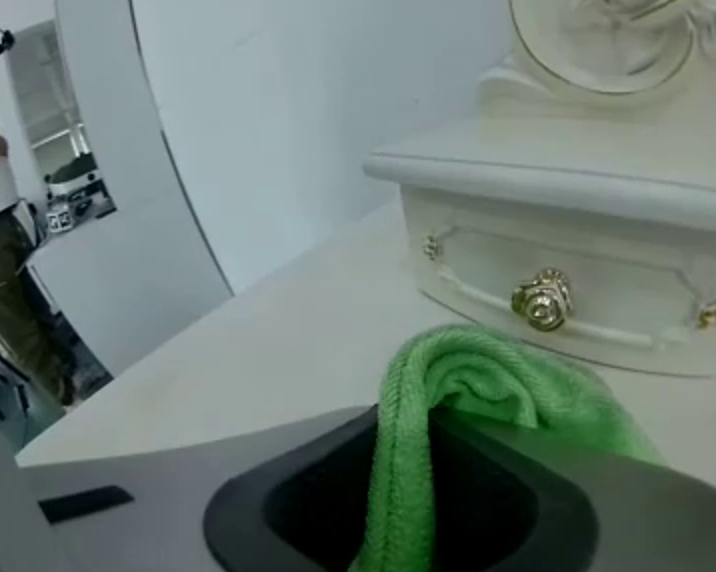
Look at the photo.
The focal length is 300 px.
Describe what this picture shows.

A gripper holds a green cloth over a white surface, next to a white piece of furniture with an ornate drawer, while part of a person is visible in the background at the left.

For the spot at (229, 133) and the spot at (597, 35), whose distance to the camera is larger? Tell me briefly.

That's the spot at (229, 133).

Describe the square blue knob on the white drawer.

The drawer's knob is not square and blue; it is metallic gold and shaped like a rose.

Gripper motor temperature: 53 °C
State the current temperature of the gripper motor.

The gripper motor is at 53 °C.

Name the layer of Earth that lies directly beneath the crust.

The mantle lies directly beneath Earth's crust.

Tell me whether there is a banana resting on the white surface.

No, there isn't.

From the camera, how far is the spot at (319, 397)? Roughly is fine. Tell me briefly.

Its depth is about 150 millimetres.

Depth to the green cloth at (473, 387), please. Roughly is fine. Tell me briefly.

Its depth is about 106 millimetres.

